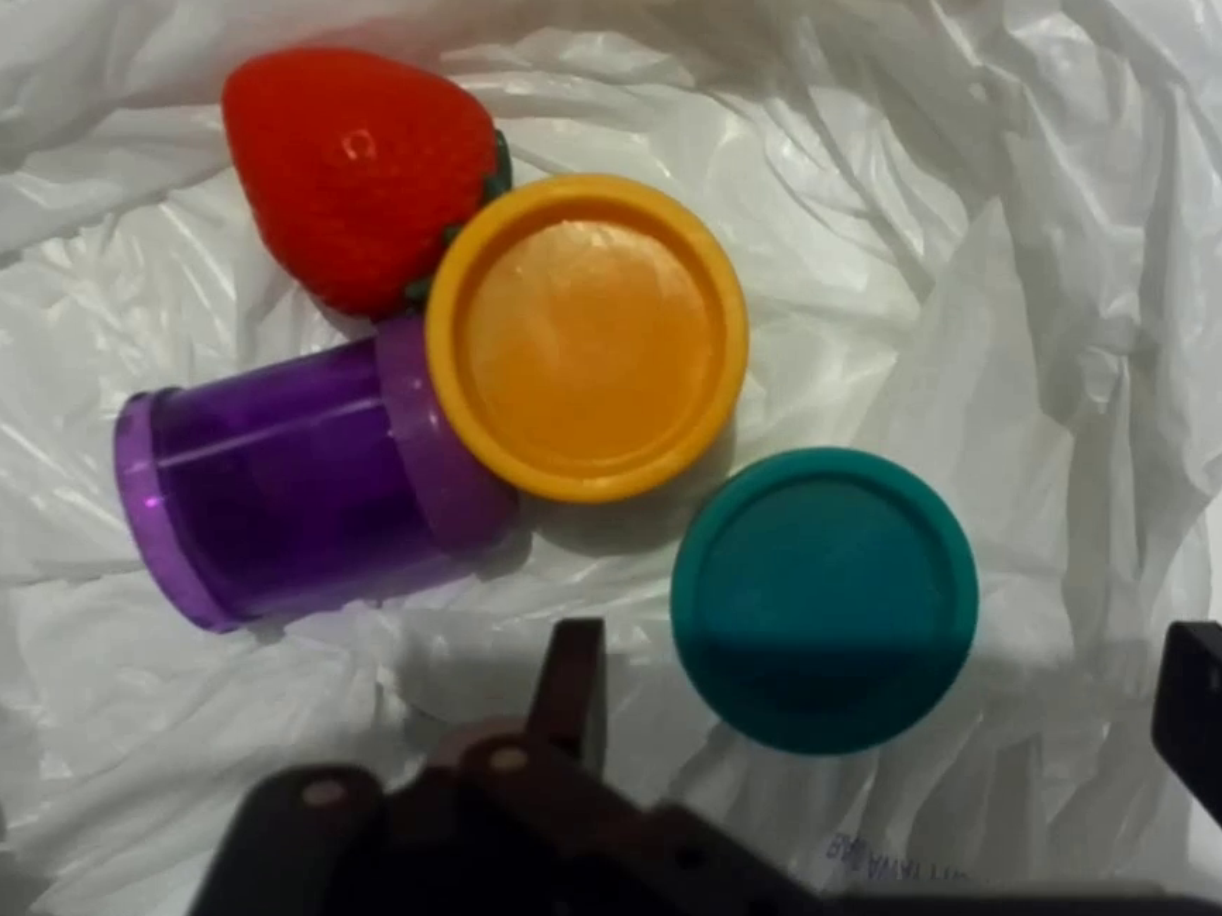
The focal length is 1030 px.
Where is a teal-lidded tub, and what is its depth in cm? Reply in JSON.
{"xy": [825, 601], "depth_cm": 17.4}
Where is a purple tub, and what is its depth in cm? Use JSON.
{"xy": [305, 471], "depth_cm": 17.8}
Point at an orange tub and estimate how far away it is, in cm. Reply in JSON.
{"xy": [588, 340], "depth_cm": 16.8}
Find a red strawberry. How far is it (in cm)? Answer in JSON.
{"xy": [354, 176], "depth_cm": 17.2}
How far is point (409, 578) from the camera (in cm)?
20.3
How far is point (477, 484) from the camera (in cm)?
17.8
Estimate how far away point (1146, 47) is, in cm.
15.1
